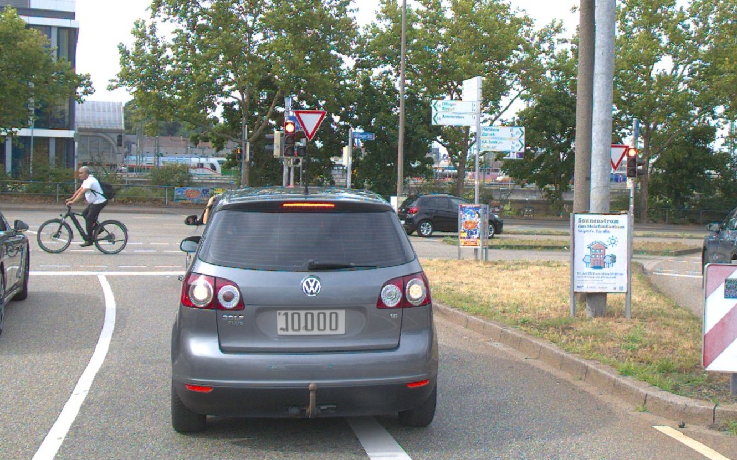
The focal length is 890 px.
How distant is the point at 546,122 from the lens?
49505mm

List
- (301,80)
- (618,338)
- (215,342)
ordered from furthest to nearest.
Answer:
(301,80)
(618,338)
(215,342)

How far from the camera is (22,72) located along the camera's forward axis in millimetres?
40799

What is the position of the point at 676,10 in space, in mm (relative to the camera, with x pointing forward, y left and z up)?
(54123, -18862, 12787)

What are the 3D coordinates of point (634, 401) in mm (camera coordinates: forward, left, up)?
(6768, -2007, -1235)

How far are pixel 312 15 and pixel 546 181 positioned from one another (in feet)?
60.2

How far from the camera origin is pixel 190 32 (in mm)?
42258

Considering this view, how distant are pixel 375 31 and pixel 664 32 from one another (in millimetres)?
16304

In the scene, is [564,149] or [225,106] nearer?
[225,106]

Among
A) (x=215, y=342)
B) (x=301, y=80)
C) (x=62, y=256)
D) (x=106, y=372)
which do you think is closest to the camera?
(x=215, y=342)

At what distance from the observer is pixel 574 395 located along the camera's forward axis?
7.02 meters

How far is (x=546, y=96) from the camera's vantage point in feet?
163

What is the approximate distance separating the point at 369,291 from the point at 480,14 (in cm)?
4096

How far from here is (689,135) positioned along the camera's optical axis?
54263 millimetres

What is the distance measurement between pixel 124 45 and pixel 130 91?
2154 millimetres

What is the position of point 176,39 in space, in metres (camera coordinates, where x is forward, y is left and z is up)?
(41.82, 9.00, 8.54)

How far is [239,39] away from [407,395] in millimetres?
38419

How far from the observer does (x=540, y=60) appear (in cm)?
4933

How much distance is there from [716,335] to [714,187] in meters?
51.4

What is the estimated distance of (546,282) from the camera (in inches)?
582

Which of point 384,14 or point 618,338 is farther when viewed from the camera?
point 384,14

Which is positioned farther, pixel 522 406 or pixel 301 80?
pixel 301 80

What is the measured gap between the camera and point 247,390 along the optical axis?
17.4 feet
